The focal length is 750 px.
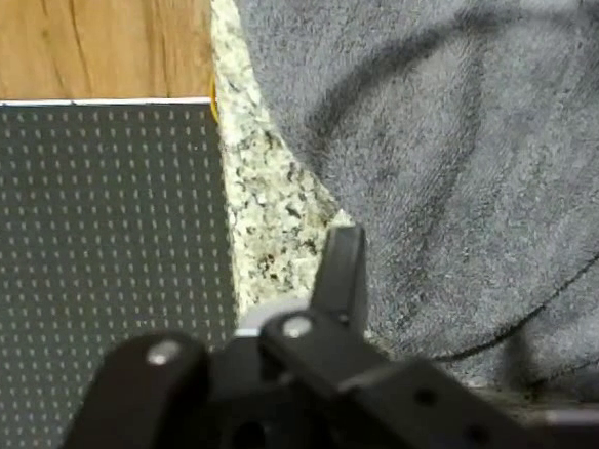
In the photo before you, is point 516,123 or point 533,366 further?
point 533,366

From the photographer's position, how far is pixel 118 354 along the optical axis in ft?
0.376

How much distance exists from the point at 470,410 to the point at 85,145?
1.355 m

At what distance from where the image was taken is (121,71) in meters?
1.320

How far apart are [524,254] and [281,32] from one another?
16.0 centimetres

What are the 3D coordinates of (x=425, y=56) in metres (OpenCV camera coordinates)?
(0.060, -0.081, 0.356)

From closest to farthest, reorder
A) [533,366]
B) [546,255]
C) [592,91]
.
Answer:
[592,91], [546,255], [533,366]

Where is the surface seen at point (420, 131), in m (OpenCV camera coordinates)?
(0.055, -0.042, 0.339)

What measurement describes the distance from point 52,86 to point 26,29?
100 mm

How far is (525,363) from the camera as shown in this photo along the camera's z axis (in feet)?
1.198

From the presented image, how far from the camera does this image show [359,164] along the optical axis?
0.338 meters

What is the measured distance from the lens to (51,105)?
1362mm

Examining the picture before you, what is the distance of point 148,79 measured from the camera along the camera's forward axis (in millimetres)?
1317

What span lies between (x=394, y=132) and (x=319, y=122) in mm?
35

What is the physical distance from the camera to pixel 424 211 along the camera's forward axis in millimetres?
341

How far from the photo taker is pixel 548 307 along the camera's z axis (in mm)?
352

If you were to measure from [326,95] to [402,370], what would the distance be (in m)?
0.267

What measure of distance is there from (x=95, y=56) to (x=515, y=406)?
44.07 inches

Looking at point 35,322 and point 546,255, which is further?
point 35,322

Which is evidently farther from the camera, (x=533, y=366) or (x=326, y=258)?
(x=533, y=366)

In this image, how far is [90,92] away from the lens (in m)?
1.343

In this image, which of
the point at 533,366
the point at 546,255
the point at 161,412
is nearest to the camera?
the point at 161,412

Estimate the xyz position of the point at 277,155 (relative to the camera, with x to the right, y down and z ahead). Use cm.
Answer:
(-1.1, -3.9, 42.3)
